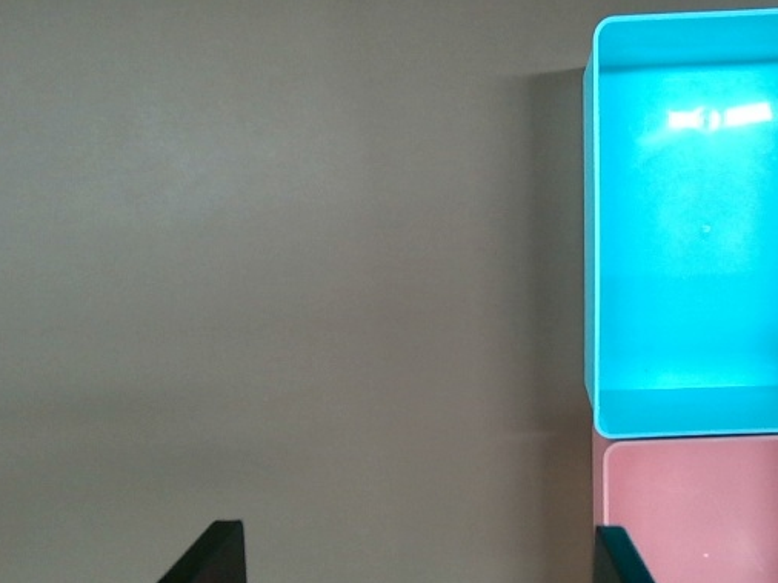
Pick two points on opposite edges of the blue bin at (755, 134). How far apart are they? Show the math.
Physical size ≈ 32.3 cm
Edges: (757, 11), (760, 432)
Apparent size = √((760 - 757)² + (432 - 11)²) = 421 px
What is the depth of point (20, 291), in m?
0.573
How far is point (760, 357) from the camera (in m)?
0.567
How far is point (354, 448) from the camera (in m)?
0.590
